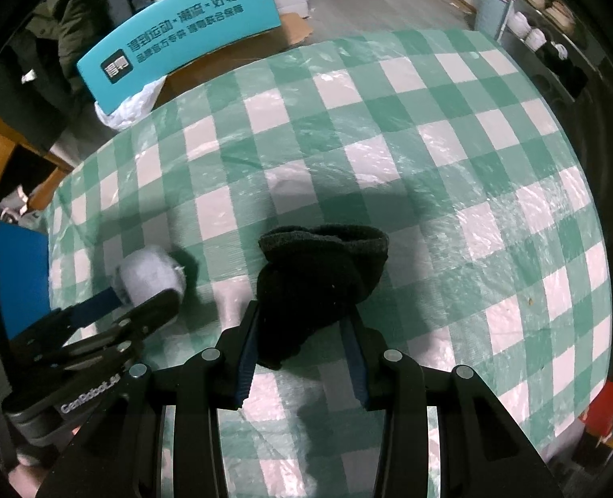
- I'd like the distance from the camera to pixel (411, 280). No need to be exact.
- 6 inches
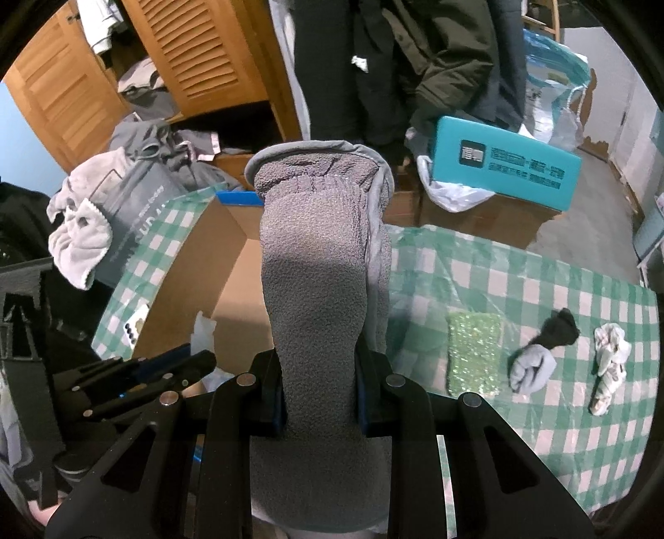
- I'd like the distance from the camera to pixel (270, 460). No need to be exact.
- 3 inches
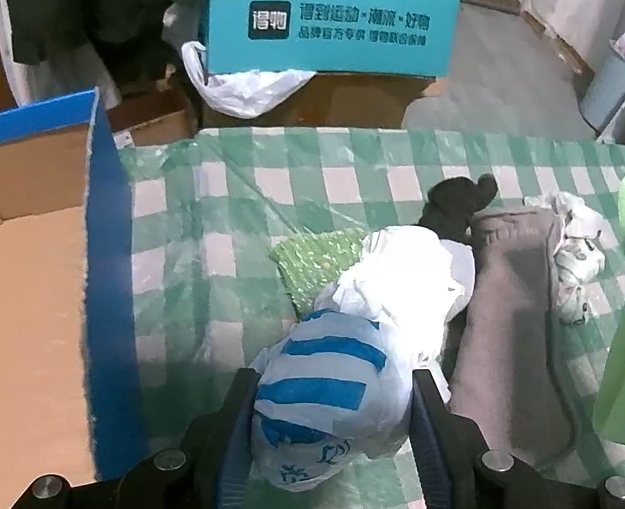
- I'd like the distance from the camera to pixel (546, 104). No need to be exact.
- 47 inches
